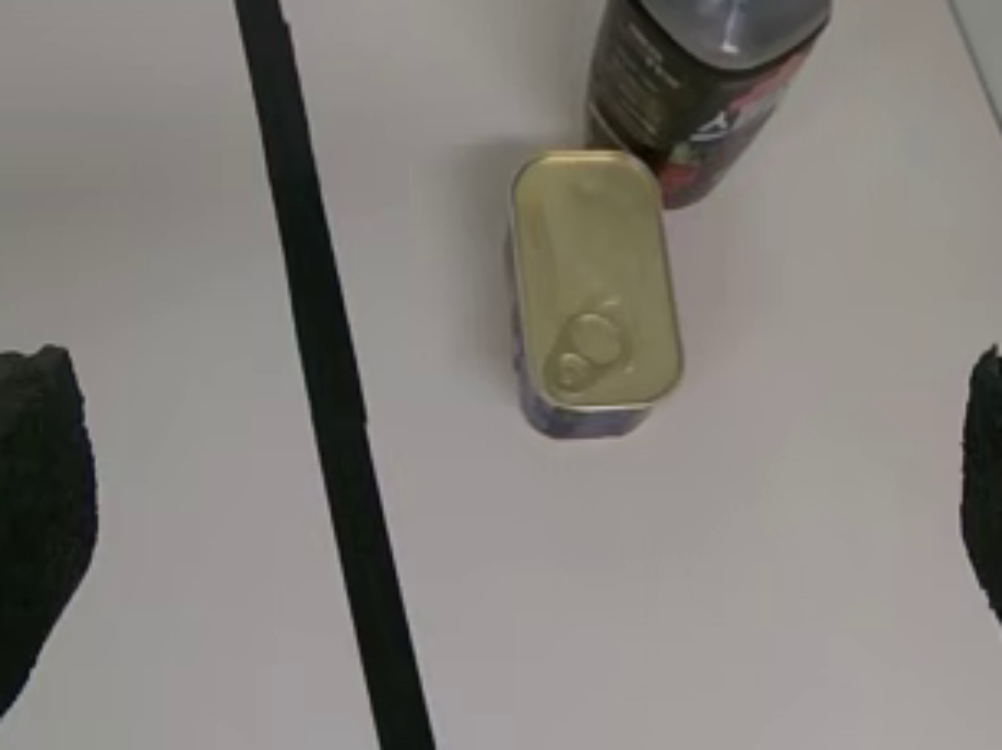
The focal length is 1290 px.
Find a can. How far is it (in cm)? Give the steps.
Position in the image: (594, 302)
Endpoints: (513, 299), (670, 288)
Span in the image = √((670 - 513)² + (299 - 288)²) = 157 px
Physical span ≈ 5.7 cm
Distance = focal length × physical span / span in the image = 1290 × 5.7 / 157 = 46.8 cm
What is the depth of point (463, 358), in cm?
49.4
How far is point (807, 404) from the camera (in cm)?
51.4
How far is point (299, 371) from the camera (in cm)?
48.0
